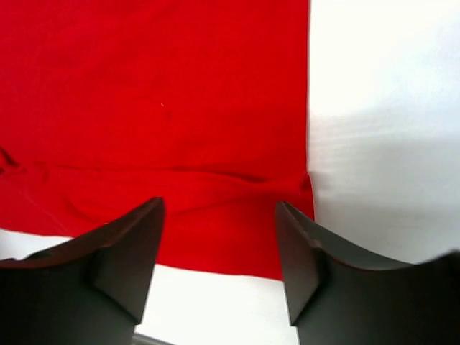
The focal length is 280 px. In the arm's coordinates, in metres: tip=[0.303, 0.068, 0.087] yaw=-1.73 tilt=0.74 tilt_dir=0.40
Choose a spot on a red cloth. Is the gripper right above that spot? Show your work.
Red cloth: at (134, 100)
Going straight down, the gripper lands at: (265, 174)
Error right in the image ≈ -0.123 m
Error up in the image ≈ 0.052 m
Image right, in the arm's axes = (cos(yaw), sin(yaw)) = (cos(-1.73), sin(-1.73)) = (-0.159, -0.987)
Image up, in the arm's axes = (-sin(yaw), cos(yaw)) = (0.987, -0.159)
Move = error right × image right + error up × image up = -0.123 × (-0.159, -0.987) + 0.052 × (0.987, -0.159) = (0.071, 0.113) m
Target = tip + move = (0.303, 0.068) + (0.071, 0.113) = (0.374, 0.181) m
Distance to move = √(0.071² + 0.113²) = 0.133 m
Lined up (within 0.02 m)? 0.133 ≥ 0.02, so no
